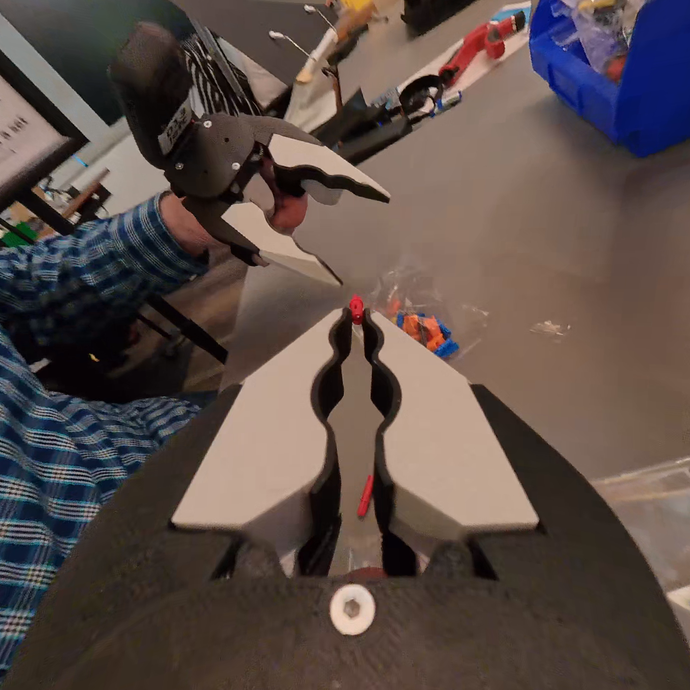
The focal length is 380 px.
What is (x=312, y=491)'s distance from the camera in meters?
0.069

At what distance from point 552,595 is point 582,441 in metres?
0.160

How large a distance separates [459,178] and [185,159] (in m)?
0.265

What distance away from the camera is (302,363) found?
4.01 inches

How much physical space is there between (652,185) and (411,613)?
330mm

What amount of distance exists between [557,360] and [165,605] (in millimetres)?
226

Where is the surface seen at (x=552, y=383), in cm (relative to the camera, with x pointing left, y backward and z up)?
(-11.9, -21.2, -2.2)

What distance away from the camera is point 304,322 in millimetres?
383

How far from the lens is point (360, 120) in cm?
63.4

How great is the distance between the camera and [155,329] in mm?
2207

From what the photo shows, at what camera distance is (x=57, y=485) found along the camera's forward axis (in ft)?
0.796

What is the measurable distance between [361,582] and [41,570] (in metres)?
0.234

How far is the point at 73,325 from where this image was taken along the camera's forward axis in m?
0.409

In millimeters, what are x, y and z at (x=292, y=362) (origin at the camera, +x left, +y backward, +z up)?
(14, -103, -5)

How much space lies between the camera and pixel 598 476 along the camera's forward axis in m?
0.173

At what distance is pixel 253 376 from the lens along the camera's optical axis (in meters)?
0.097

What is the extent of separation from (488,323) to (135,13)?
12.586 feet

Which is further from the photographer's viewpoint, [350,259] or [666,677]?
[350,259]

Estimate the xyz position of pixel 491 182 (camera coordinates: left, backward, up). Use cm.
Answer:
(-14.2, -36.2, 15.8)
